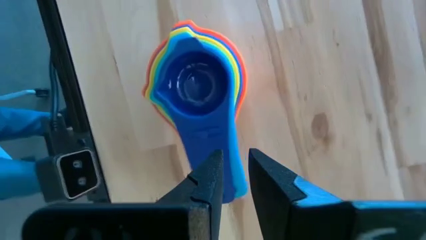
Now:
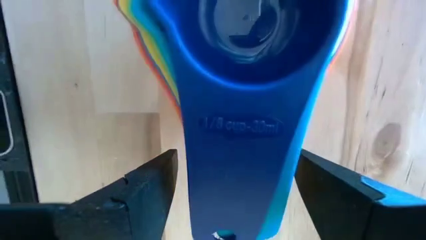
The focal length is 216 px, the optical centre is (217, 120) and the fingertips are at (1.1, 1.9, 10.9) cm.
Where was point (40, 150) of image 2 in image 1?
[112, 182]
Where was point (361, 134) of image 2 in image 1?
[301, 126]
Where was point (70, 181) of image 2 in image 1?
[133, 198]
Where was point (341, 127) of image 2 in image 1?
[287, 124]
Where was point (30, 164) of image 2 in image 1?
[107, 193]
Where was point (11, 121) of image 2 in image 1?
[96, 166]
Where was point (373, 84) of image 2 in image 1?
[296, 94]
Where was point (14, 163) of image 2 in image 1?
[99, 194]
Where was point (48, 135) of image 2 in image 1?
[118, 171]
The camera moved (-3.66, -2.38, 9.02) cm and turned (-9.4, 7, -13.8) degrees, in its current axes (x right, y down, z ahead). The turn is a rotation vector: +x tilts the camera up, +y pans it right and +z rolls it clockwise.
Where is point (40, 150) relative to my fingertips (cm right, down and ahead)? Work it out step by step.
Same point in image 1: (112, 182)
Lens distortion: small
Corrected for the turn = (112, 182) rotated by (9.4, -7, 13.8) degrees = (72, 117)
Disparity in y = 117 - 150 = -33 px
Pixels from centre = 117 - 120 = -3 px
Depth = (focal length * move down - pixels from centre * move ahead) / disparity = (216 * (-2.38) - (-3) * 9.02) / (-33) = (-514.08 - (-27.06)) / (-33) = -487.02 / (-33) = 14.8 cm
Right of the camera = (x - centre x) * depth / focal length = (40 - 217) * 14.8 / 216 = -12.1 cm
Down from the camera = (y - centre y) * depth / focal length = (150 - 120) * 14.8 / 216 = 2.1 cm
Offset = (right, down, depth) - fingertips = (-12.1, 2.1, 14.8) - (1.1, 1.9, 10.9) = (-13.2, 0.2, 3.9) cm
Between the fingers? no
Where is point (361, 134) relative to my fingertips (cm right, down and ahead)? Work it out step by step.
Same point in image 1: (301, 126)
Lens distortion: small
Corrected for the turn = (301, 126) rotated by (9.4, -7, 13.8) degrees = (273, 107)
Disparity in x = 273 - 361 = -88 px
Pixels from centre = 273 - 217 = 56 px
Depth = (focal length * move right - pixels from centre * move ahead) / disparity = (216 * (-3.66) - 56 * 9.02) / (-88) = (-790.56 - 505.12) / (-88) = -1295.68 / (-88) = 14.7 cm
Right of the camera = (x - centre x) * depth / focal length = (361 - 217) * 14.7 / 216 = 9.8 cm
Down from the camera = (y - centre y) * depth / focal length = (134 - 120) * 14.7 / 216 = 1.0 cm
Offset = (right, down, depth) - fingertips = (9.8, 1.0, 14.7) - (1.1, 1.9, 10.9) = (8.7, -0.9, 3.8) cm
Between the fingers? no
